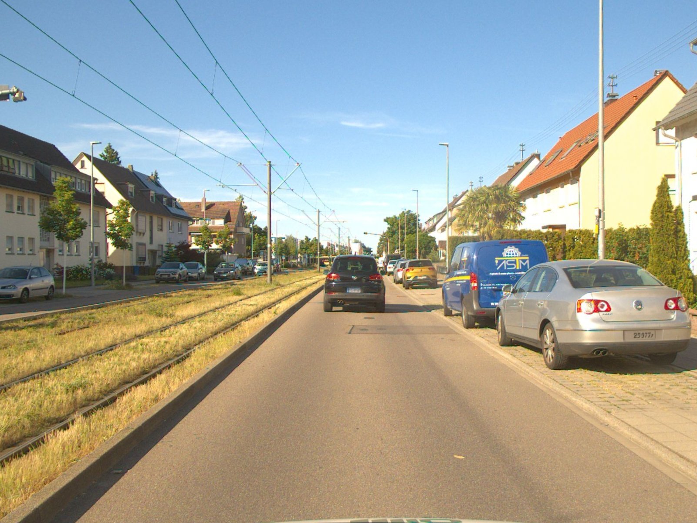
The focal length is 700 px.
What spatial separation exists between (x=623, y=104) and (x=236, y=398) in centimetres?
3779

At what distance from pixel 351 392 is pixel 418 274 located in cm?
2963

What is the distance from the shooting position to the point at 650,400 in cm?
755

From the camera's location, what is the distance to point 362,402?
25.0 ft

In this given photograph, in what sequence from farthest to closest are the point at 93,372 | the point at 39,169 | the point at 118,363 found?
the point at 39,169
the point at 118,363
the point at 93,372

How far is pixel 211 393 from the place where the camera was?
8080 mm

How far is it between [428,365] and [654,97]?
105 feet

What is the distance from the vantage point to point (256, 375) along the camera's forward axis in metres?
9.30

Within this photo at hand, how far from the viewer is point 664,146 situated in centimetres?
3685

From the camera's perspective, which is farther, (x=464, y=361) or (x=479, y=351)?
(x=479, y=351)

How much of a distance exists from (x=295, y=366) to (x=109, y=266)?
52.2 m

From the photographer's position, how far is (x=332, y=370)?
9.78 meters

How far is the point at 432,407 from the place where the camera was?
732cm

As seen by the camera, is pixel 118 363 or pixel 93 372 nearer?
pixel 93 372

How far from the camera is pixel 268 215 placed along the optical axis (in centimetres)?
4261

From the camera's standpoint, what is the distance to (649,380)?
8604 mm

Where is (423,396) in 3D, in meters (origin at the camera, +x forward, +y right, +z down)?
(7.83, 0.83, 1.43)

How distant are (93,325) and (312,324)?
5047 millimetres

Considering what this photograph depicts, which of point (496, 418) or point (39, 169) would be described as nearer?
point (496, 418)

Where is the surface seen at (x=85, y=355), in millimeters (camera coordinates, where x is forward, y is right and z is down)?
(11599, -4281, 1457)

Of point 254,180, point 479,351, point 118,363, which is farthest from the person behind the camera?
point 254,180

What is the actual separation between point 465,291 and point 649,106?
26254 mm

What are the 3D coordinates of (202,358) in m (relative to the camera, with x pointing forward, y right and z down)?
(10.25, -2.11, 1.34)
